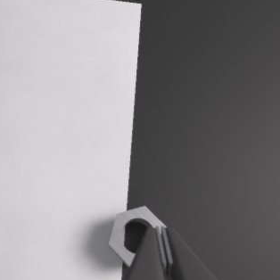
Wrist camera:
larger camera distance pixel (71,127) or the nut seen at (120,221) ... pixel (71,127)
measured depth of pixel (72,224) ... 19 centimeters
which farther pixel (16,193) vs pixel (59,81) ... pixel (59,81)
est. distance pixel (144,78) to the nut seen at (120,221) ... 12 centimeters
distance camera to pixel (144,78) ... 24 centimeters
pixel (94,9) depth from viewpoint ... 26 centimeters
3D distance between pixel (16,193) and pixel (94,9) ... 17 centimeters
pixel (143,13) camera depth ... 27 centimeters
